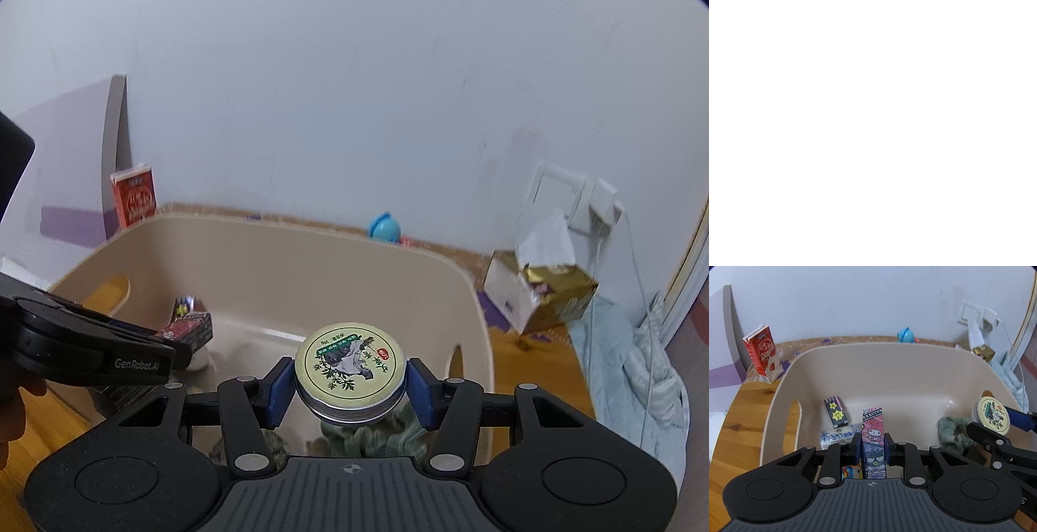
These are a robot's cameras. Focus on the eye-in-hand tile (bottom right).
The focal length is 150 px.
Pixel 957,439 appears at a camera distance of 21.0 centimeters.
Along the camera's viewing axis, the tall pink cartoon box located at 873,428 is 14.3 centimeters out.
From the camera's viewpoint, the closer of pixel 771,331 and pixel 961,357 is pixel 961,357.
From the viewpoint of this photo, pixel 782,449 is 12.4 centimeters away.
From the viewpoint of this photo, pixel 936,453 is 8.5 centimeters away.
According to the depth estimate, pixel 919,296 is 36.9 centimeters from the camera.
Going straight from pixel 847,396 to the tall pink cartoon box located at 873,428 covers 13.7 centimeters.
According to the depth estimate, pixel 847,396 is 26.7 centimeters from the camera.
